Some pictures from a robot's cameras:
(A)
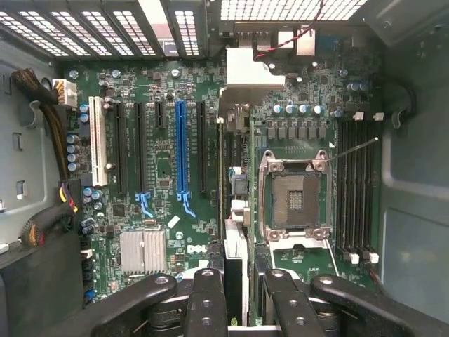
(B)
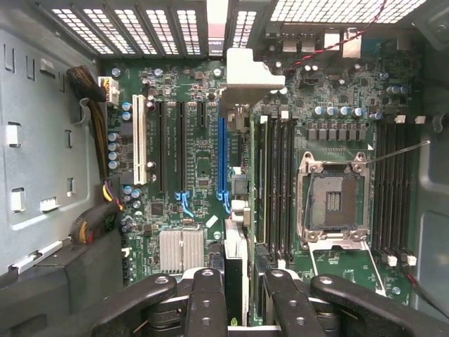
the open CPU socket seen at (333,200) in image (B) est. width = 77mm
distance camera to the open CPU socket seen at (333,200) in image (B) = 287mm
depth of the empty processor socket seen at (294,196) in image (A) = 286mm
